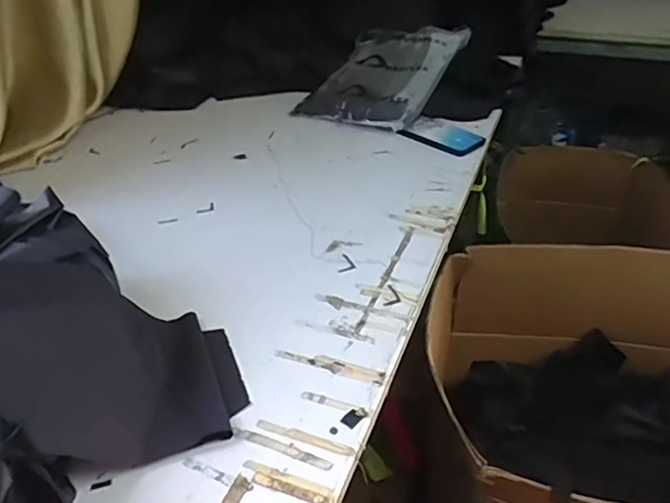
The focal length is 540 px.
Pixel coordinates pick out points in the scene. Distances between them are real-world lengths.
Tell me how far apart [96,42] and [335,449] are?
919mm

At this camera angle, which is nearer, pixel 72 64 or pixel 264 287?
pixel 264 287

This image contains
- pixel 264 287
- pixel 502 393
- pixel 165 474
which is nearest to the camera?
pixel 165 474

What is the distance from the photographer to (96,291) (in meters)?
0.551

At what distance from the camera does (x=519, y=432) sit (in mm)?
1046

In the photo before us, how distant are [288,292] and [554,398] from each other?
637 millimetres

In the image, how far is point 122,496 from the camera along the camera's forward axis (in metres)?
0.474

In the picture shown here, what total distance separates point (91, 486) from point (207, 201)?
0.469m

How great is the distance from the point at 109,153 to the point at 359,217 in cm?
52.6

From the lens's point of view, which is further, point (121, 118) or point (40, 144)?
point (121, 118)

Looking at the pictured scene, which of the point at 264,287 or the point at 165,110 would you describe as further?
the point at 165,110

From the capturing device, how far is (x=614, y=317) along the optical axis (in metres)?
1.076

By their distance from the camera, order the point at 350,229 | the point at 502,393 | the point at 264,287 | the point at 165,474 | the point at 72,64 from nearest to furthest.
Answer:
the point at 165,474
the point at 264,287
the point at 350,229
the point at 72,64
the point at 502,393

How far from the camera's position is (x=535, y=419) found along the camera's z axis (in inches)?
41.00

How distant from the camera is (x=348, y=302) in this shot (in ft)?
2.176

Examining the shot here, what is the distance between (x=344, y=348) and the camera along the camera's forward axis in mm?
605

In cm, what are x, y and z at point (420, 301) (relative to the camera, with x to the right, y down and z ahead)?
(10.5, 6.2, 66.1)

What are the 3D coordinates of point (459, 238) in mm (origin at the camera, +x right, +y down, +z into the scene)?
(329, -36, 1417)

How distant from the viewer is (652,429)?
3.208ft

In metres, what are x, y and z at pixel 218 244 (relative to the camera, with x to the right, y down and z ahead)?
(-0.166, -0.010, 0.765)

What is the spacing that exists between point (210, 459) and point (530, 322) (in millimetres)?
800

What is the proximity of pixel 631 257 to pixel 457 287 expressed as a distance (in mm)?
314

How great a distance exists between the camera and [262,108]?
1146mm
